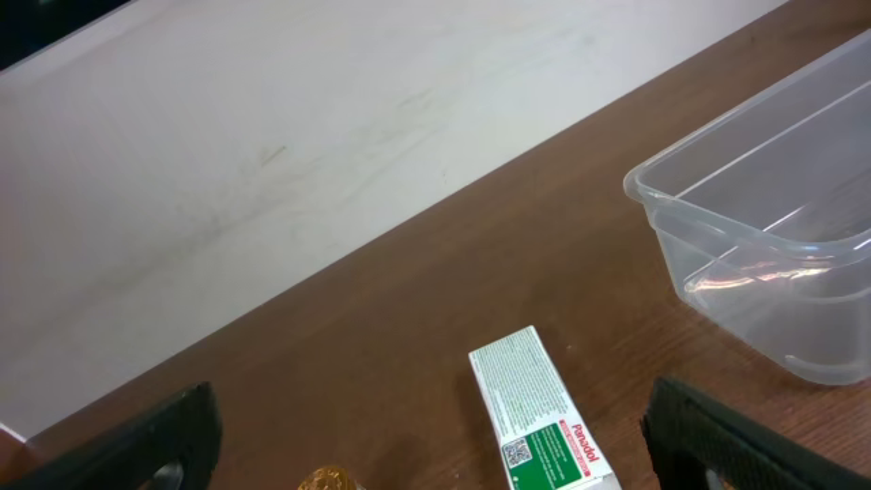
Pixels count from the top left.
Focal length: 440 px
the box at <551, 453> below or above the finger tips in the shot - Below
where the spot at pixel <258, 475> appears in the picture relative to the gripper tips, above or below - Below
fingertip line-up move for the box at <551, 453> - Right by 0.060 m and down by 0.126 m
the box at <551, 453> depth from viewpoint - 0.230 m
